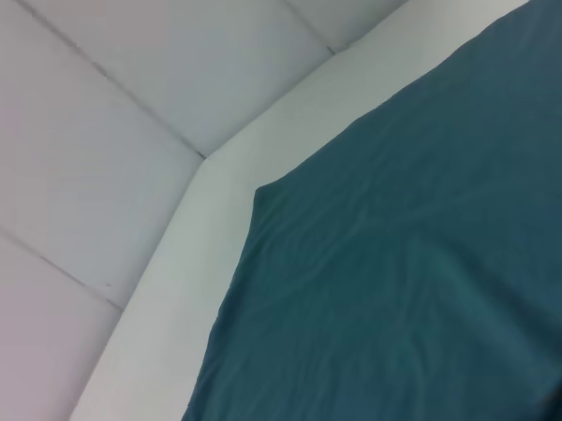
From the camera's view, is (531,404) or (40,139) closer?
(531,404)

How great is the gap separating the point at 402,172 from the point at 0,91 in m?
0.745

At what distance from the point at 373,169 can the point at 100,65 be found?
0.721 m

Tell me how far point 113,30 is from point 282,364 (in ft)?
2.542

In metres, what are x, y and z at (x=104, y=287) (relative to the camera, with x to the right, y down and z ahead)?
(-0.301, 0.132, 0.979)

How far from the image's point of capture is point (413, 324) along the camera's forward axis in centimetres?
38.9

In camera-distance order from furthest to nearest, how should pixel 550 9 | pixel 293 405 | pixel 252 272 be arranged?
pixel 252 272 → pixel 550 9 → pixel 293 405

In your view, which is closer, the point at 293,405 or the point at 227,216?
the point at 293,405

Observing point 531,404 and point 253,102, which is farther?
point 253,102

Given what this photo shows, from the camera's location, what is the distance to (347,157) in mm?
649

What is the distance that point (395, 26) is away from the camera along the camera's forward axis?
810mm

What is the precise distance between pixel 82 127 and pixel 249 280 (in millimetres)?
571

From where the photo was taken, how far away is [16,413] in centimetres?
82.0

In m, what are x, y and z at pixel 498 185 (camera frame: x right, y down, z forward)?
(0.158, -0.018, 0.411)

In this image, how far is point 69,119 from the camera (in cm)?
104.0

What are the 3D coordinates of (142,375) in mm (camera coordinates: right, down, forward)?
(-173, 208, 719)

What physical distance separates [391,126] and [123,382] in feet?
1.573

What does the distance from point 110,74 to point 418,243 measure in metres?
0.851

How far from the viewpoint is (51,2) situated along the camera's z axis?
40.31 inches

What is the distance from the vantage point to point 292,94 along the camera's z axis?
1001mm

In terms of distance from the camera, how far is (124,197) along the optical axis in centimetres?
106.5

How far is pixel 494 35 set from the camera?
55.8cm

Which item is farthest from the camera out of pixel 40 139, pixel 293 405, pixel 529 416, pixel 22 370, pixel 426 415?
pixel 40 139
